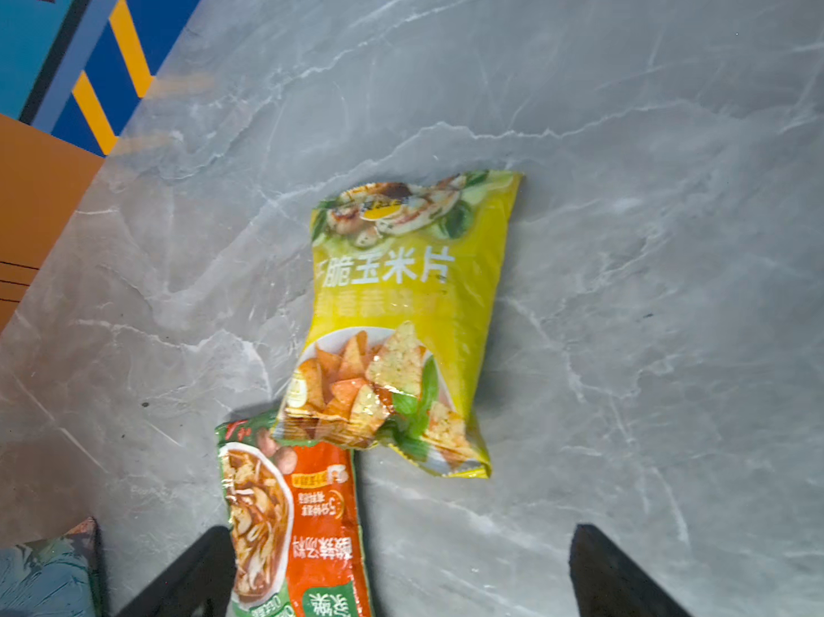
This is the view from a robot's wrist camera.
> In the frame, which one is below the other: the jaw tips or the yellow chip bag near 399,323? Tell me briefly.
The jaw tips appear below the yellow chip bag near 399,323 in the frame.
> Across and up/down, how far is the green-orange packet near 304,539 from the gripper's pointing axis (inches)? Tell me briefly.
Move the gripper 2.1 inches left and 4.6 inches down.
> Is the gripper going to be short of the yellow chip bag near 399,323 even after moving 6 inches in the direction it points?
No
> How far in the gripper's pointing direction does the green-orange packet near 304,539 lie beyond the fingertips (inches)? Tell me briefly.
Roughly 3.4 inches ahead of the tips.
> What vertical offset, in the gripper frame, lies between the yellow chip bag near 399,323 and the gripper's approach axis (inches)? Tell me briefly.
A correction of 0.3 inches up.
